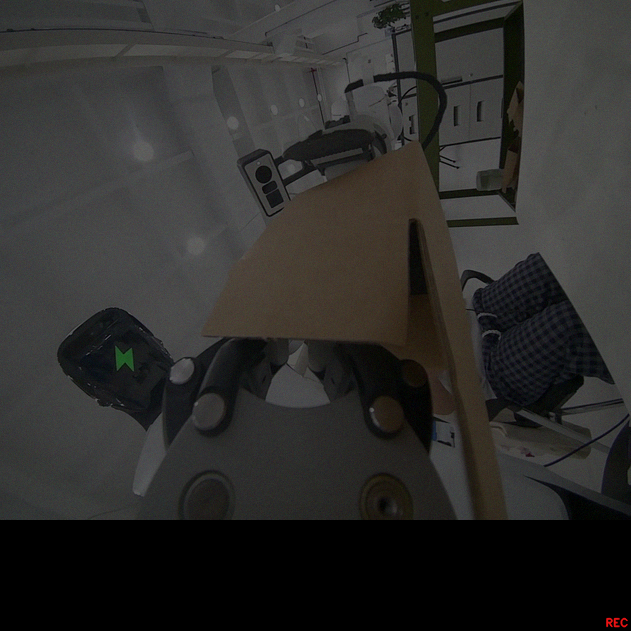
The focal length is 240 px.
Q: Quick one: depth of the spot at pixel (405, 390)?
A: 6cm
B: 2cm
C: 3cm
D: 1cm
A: A: 6cm
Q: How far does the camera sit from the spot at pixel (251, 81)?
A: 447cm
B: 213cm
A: A: 447cm
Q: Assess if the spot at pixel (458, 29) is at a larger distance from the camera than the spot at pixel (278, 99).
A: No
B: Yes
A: A: No
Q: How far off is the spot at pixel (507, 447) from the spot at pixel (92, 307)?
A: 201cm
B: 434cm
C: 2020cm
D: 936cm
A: B: 434cm
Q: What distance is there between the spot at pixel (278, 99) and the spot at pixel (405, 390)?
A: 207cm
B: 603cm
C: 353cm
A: B: 603cm
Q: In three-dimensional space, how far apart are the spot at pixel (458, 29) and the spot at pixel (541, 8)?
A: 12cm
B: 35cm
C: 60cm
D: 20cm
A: C: 60cm
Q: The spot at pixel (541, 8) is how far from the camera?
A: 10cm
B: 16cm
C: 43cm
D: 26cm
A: D: 26cm
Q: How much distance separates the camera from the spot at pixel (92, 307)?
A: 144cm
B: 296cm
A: B: 296cm
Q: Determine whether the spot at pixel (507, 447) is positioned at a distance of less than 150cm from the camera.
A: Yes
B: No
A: A: Yes
